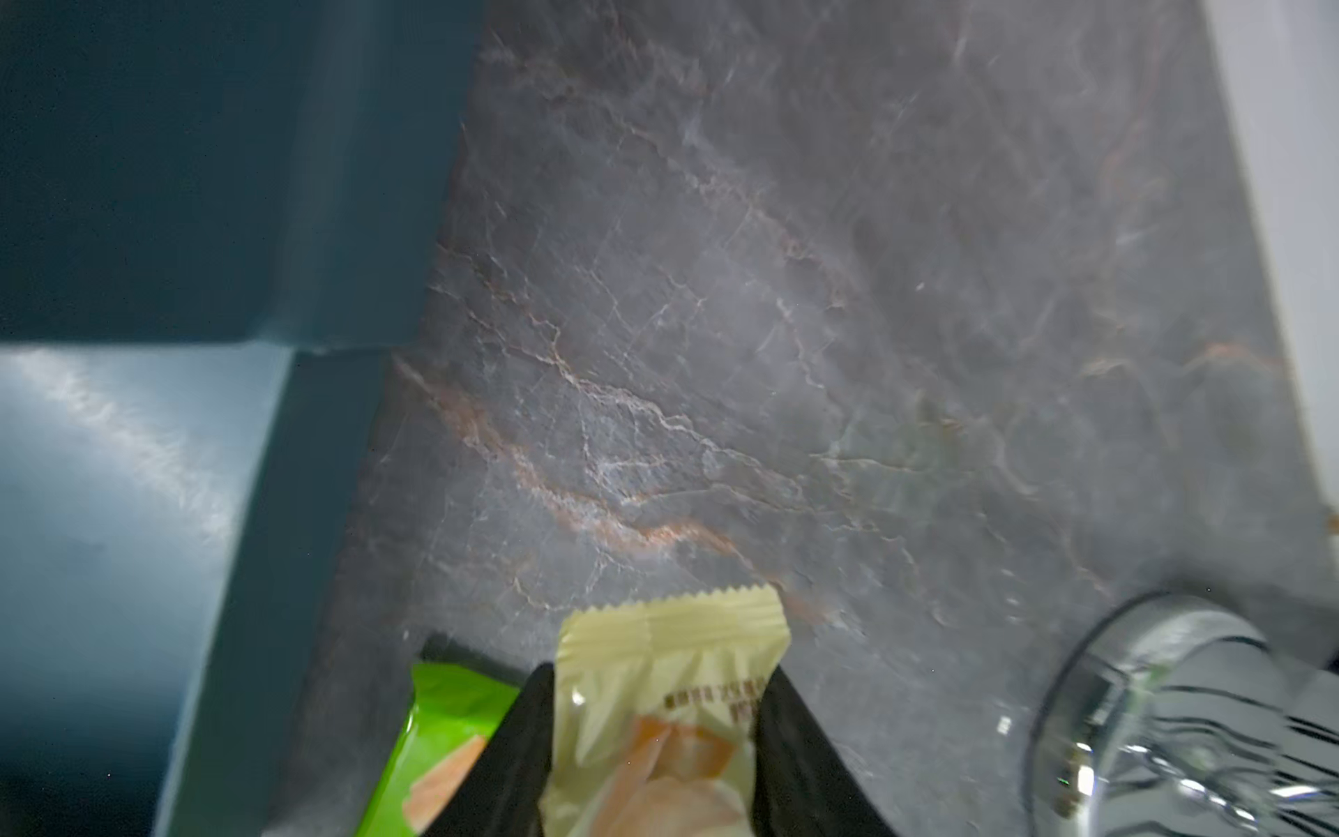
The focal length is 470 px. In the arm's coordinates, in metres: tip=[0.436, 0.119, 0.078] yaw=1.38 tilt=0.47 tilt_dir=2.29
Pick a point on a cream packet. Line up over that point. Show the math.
Cream packet: pixel (674, 653)
Where the gripper would land: (659, 683)
Gap right in the picture ≈ -0.003 m
Gap up in the picture ≈ 0.016 m
Picture right, in the arm's axes = (cos(yaw), sin(yaw)) = (cos(1.38), sin(1.38)) = (0.190, 0.982)
Picture up, in the arm's axes = (-sin(yaw), cos(yaw)) = (-0.982, 0.190)
Move = gap right * picture right + gap up * picture up = -0.003 * (0.190, 0.982) + 0.016 * (-0.982, 0.190) = (-0.016, 0.000) m
New position = tip + move = (0.436, 0.119) + (-0.016, 0.000) = (0.420, 0.119) m
Distance to move = sqrt((-0.016)^2 + 0.000^2) = 0.016 m
Lined up before moving (within 0.02 m)? 0.016 < 0.02, so yes
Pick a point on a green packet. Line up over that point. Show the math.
Green packet: pixel (435, 726)
Where the gripper would land: (659, 683)
Gap right in the picture ≈ -0.050 m
Gap up in the picture ≈ -0.036 m
Picture right, in the arm's axes = (cos(yaw), sin(yaw)) = (cos(1.38), sin(1.38)) = (0.190, 0.982)
Picture up, in the arm's axes = (-sin(yaw), cos(yaw)) = (-0.982, 0.190)
Move = gap right * picture right + gap up * picture up = -0.050 * (0.190, 0.982) + (-0.036) * (-0.982, 0.190) = (0.026, -0.056) m
New position = tip + move = (0.436, 0.119) + (0.026, -0.056) = (0.462, 0.063) m
Distance to move = sqrt(0.026^2 + (-0.056)^2) = 0.062 m
Lined up before moving (within 0.02 m)? 0.062 >= 0.02, so no
